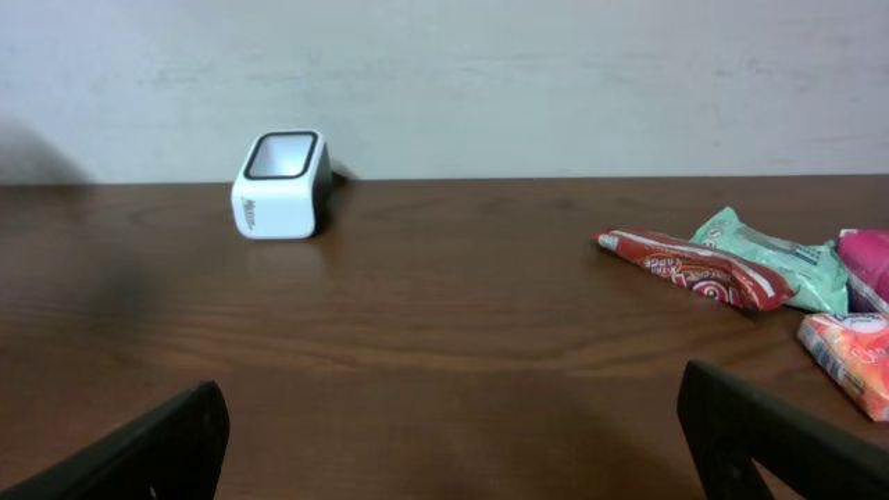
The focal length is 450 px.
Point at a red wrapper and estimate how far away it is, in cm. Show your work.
Pixel: (702, 268)
Edge pixels: (685, 287), (701, 245)
Apparent size = √((701 - 685)² + (287 - 245)²) = 45 px
Actual size ≈ 3.8 cm
Depth = focal length · actual size / apparent size = 450 · 3.8 / 45 = 38.0 cm
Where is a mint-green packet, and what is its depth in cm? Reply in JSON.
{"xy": [810, 265], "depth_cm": 34.7}
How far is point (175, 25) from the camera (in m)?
0.532
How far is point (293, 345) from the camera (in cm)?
35.1
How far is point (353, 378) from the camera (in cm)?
32.0
